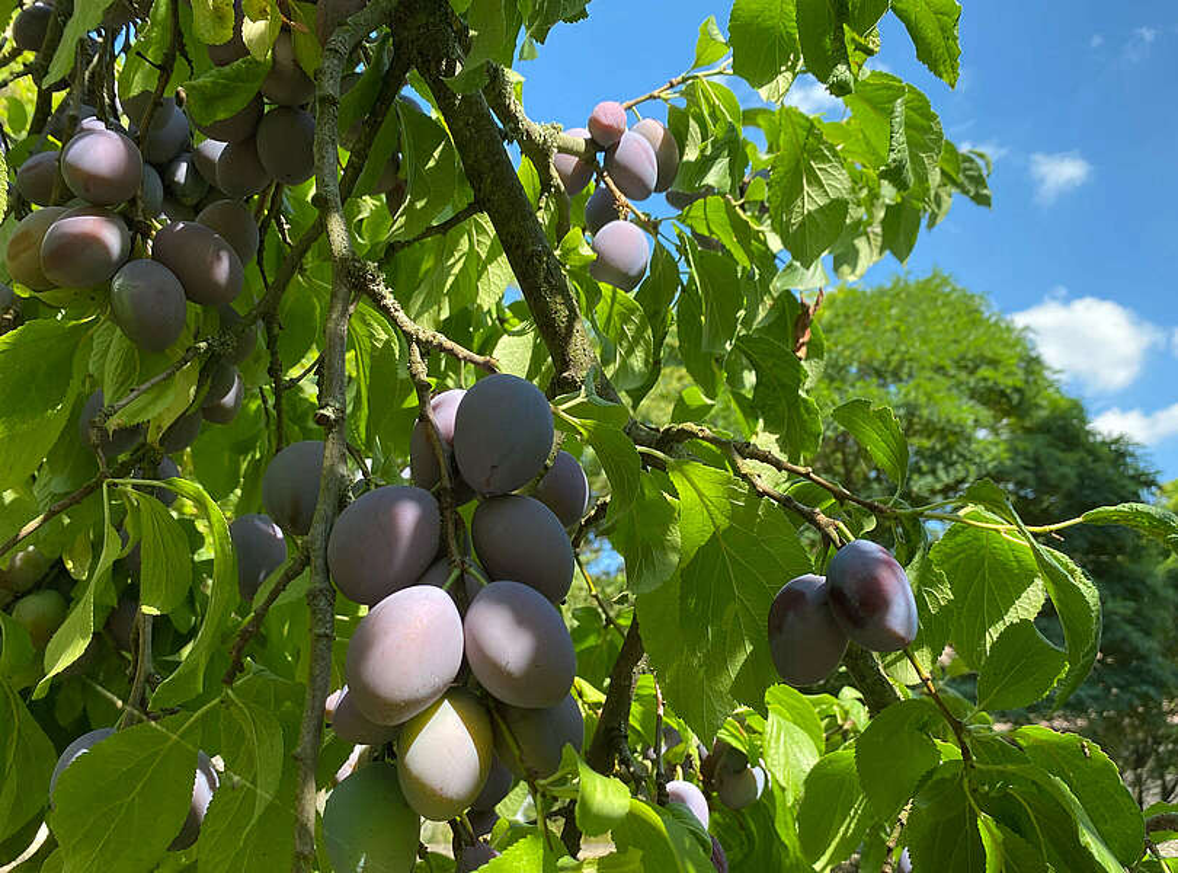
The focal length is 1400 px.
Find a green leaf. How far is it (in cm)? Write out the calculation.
Location: (717, 597)
Edges: (703, 736), (732, 477)
Size in pixels = √((732 - 703)² + (736 - 477)²) = 261 px
Physical size ≈ 8.6 cm
Depth = focal length · physical size / size in pixels = 1400 · 8.6 / 261 = 46.1 cm
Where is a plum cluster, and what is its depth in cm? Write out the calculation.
Location: (631, 176)
Edges: (615, 285), (621, 105)
Size in pixels = √((621 - 615)² + (285 - 105)²) = 180 px
Physical size ≈ 9.5 cm
Depth = focal length · physical size / size in pixels = 1400 · 9.5 / 180 = 73.9 cm
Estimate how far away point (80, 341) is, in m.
0.541
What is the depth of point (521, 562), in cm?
38.0
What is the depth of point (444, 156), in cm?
58.6
